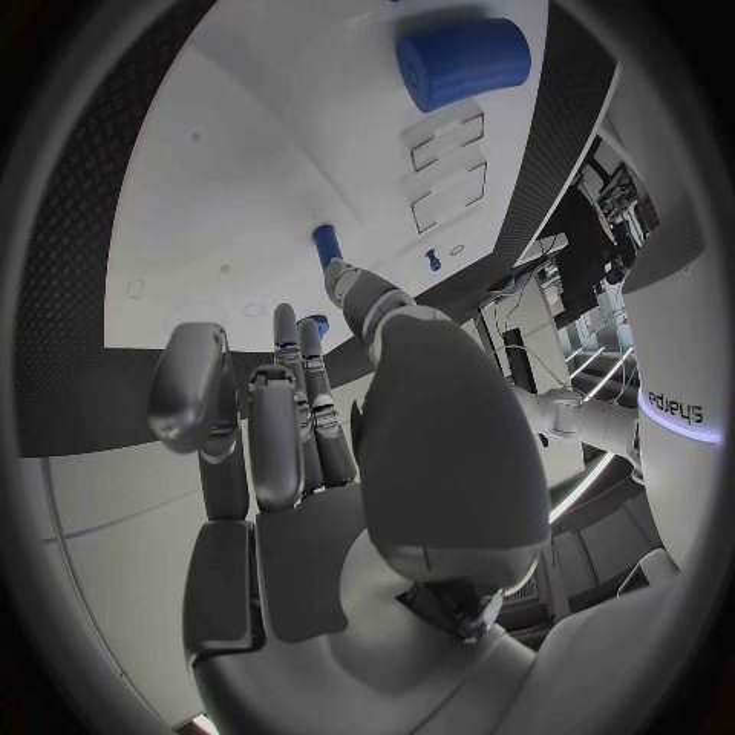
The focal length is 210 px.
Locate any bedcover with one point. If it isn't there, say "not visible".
not visible
